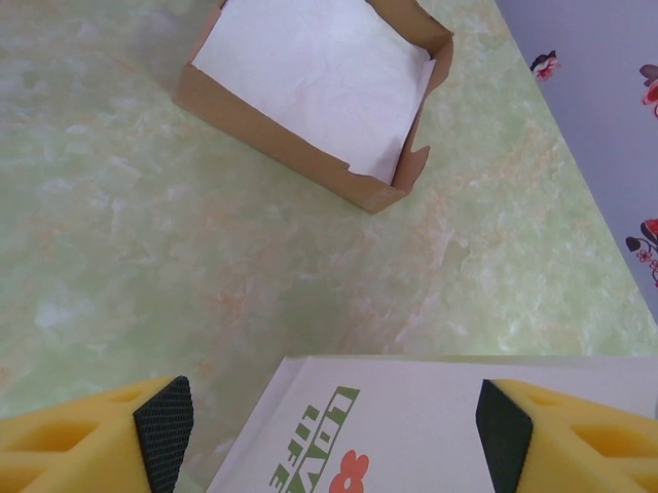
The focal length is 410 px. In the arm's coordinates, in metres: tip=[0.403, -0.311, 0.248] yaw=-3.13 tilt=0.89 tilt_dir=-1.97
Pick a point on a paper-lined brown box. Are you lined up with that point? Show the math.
Paper-lined brown box: pixel (319, 87)
Going straight down, the gripper lands at: (196, 363)
Error right in the picture ≈ 0.081 m
Error up in the picture ≈ 0.243 m
Picture right, in the arm's axes = (cos(yaw), sin(yaw)) = (cos(-3.13), sin(-3.13)) = (-1.000, -0.012)
Picture up, in the arm's axes = (-sin(yaw), cos(yaw)) = (0.012, -1.000)
Move = error right × picture right + error up × picture up = 0.081 × (-1.000, -0.012) + 0.243 × (0.012, -1.000) = (-0.078, -0.244) m
New position = tip + move = (0.403, -0.311) + (-0.078, -0.244) = (0.325, -0.555) m
Length of the move = √((-0.078)² + (-0.244)²) = 0.256 m
Lined up (within 0.02 m)? 0.256 ≥ 0.02, so no
